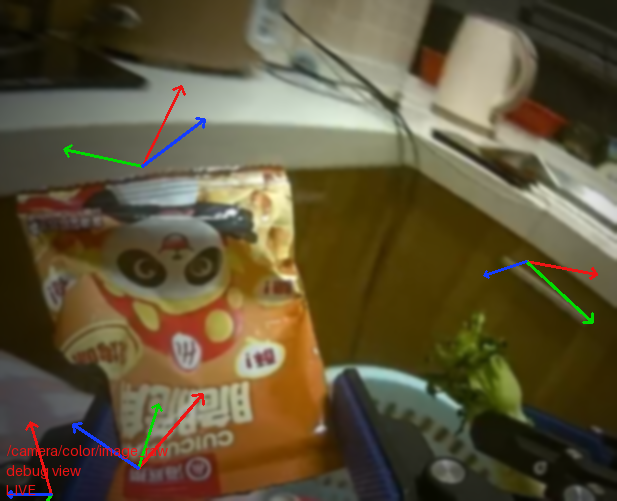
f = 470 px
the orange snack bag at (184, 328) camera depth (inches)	5
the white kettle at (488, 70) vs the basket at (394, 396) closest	basket
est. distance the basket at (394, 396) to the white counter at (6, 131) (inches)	16
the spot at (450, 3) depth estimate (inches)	46
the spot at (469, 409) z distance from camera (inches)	7
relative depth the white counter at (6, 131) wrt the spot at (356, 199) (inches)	-15
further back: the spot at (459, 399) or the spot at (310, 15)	spot at (310, 15)
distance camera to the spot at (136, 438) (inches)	4
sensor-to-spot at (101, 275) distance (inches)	4
